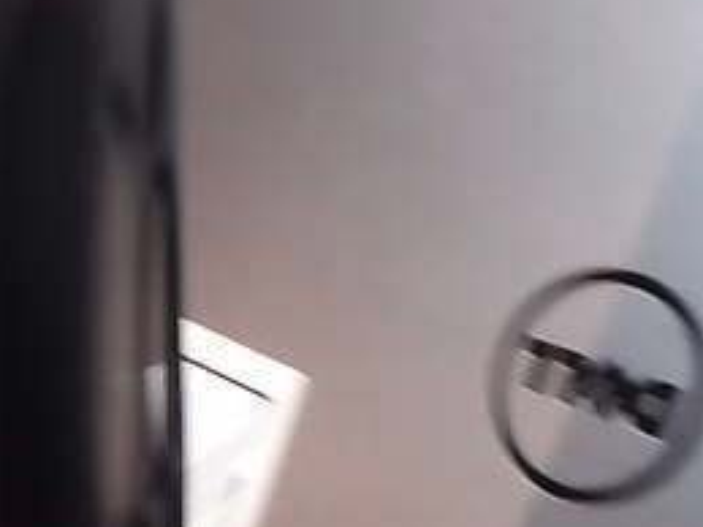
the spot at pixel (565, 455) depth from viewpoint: 217mm.
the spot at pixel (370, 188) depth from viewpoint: 261mm.
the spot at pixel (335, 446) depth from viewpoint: 250mm.
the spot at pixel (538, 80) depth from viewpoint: 240mm.
